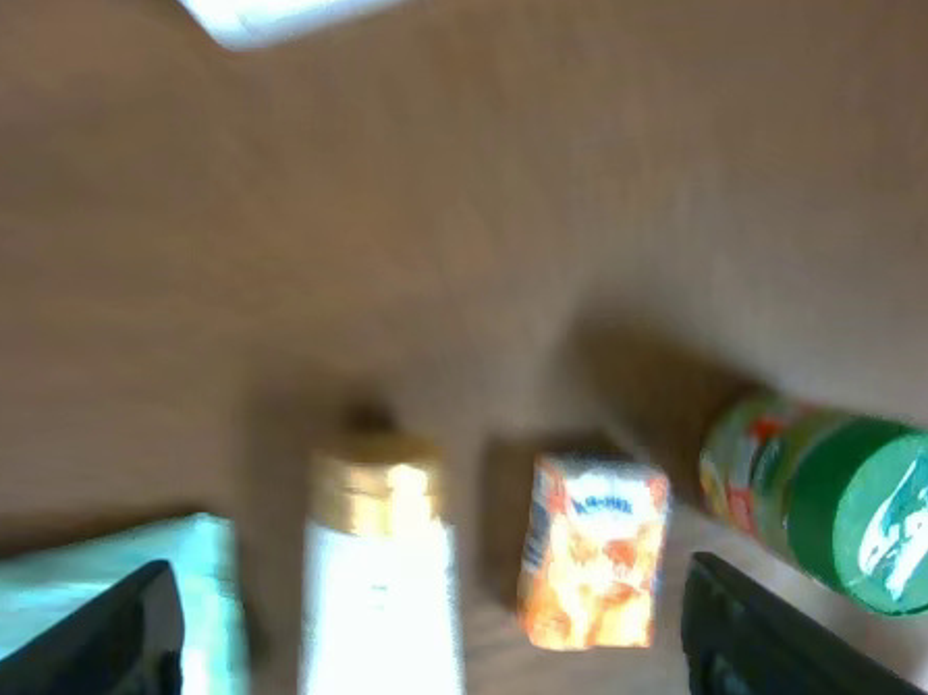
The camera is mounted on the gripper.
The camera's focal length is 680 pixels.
**Question:** In the camera's view, should the gripper head right or left to get from the orange-white packet seen at (588,579) to the green lid seen at (893,517)?
**Answer:** Right

**Question:** Should someone push the green lid seen at (893,517) leftward, as the camera sees it, to bring it within the gripper's reach?
**Answer:** Yes

